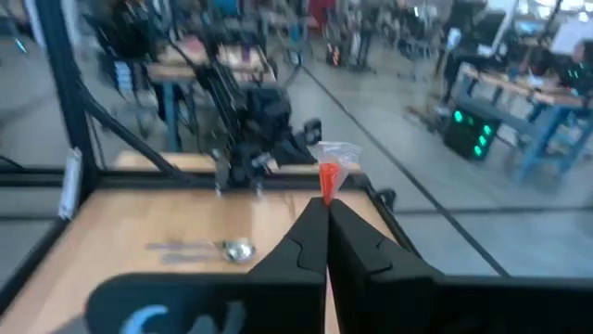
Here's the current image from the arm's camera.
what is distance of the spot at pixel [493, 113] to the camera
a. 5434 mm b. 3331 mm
b
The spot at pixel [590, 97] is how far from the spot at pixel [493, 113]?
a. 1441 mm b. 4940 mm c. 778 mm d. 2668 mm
c
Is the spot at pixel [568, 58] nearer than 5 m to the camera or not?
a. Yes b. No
a
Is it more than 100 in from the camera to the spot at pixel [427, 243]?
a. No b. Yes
a
